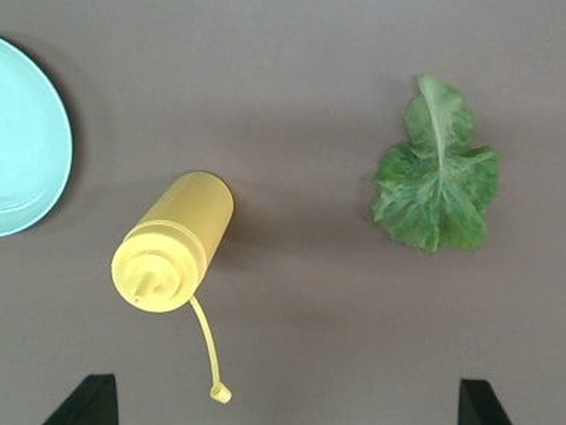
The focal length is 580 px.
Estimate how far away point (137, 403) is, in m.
0.63
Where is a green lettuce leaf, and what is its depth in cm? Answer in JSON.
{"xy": [436, 181], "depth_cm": 53.5}
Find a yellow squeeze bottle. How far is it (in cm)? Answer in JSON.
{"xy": [163, 259], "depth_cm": 39.4}
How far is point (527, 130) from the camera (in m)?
0.54
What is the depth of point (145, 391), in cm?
62.6
